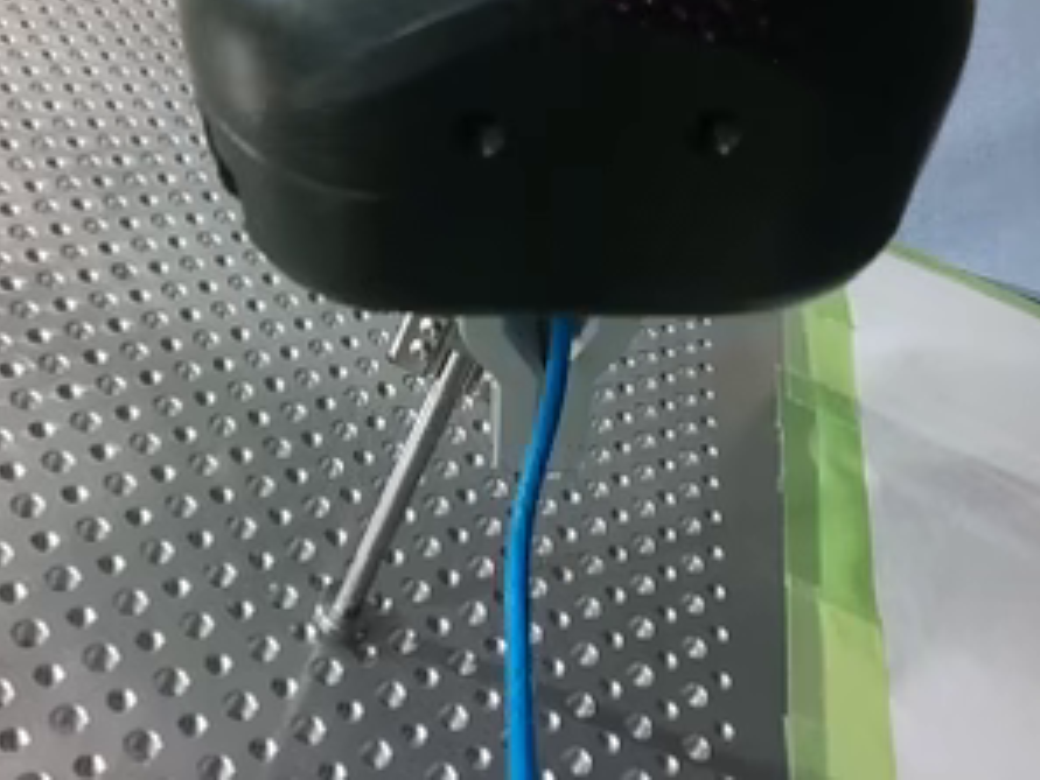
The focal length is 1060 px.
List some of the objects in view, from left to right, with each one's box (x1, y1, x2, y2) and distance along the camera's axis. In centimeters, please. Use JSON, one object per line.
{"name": "metal rod", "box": [319, 350, 480, 637], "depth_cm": 25.9}
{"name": "green tape", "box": [781, 294, 896, 780], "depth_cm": 38.6}

